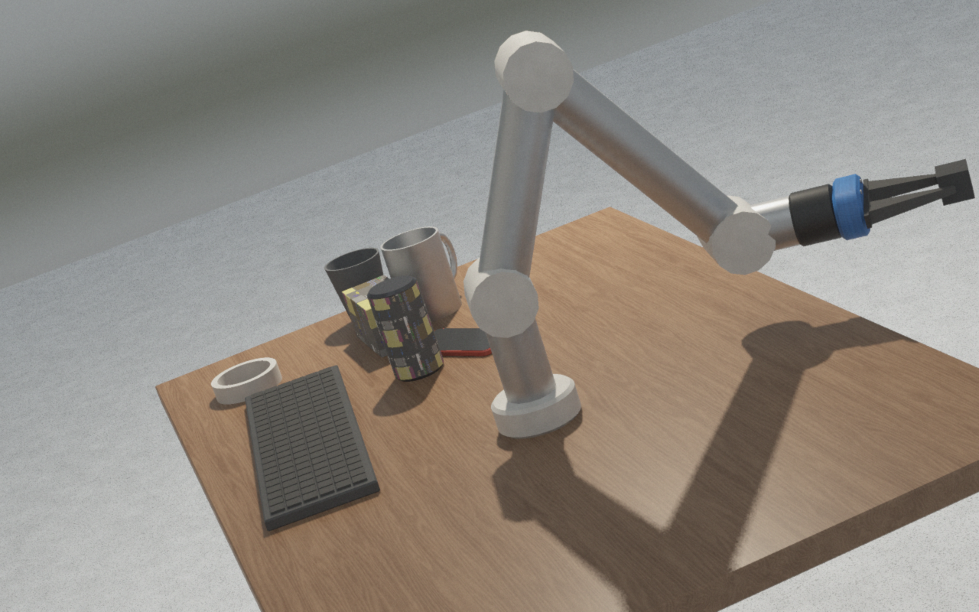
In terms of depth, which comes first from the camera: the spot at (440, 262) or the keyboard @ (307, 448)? keyboard @ (307, 448)
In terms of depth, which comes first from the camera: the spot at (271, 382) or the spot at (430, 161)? spot at (271, 382)
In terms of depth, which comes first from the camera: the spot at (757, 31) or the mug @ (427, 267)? mug @ (427, 267)
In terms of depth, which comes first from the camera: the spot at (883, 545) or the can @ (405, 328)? can @ (405, 328)
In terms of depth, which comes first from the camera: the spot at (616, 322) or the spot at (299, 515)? spot at (299, 515)
